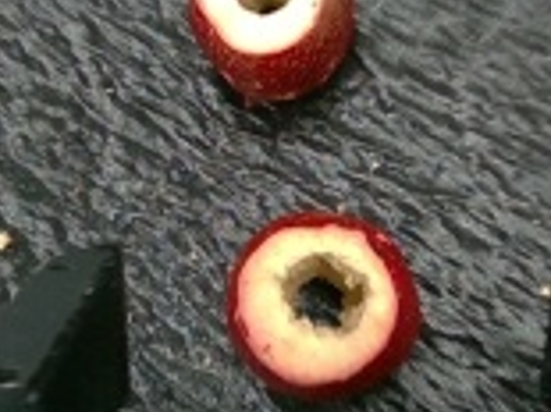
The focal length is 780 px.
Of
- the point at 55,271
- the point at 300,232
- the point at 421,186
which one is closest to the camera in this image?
the point at 55,271

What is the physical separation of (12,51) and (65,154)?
2.5 centimetres

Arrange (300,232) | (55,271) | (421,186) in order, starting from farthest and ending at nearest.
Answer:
(421,186), (300,232), (55,271)

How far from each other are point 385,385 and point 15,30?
102mm

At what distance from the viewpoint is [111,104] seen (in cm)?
15.5

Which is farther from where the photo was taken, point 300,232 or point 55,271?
point 300,232

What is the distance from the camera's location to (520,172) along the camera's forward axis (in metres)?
0.138

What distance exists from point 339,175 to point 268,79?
0.073 ft

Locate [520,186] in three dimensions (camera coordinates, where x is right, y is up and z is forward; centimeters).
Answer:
(4.3, 0.3, 13.7)

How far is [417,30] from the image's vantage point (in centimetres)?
14.9

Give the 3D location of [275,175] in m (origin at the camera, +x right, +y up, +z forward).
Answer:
(0.000, 0.006, 0.146)

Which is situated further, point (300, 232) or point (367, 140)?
point (367, 140)

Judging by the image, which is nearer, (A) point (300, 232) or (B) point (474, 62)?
(A) point (300, 232)

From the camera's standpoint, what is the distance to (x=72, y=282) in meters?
0.089

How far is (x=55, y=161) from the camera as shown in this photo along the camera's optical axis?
0.152 m

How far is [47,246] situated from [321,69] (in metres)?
0.061

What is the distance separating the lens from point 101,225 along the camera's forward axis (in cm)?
14.8

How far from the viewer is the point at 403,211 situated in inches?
5.52

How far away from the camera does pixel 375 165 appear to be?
144 millimetres

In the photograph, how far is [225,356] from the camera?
13.7cm

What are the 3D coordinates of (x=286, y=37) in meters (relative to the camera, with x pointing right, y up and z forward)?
(0.002, 0.029, 0.133)
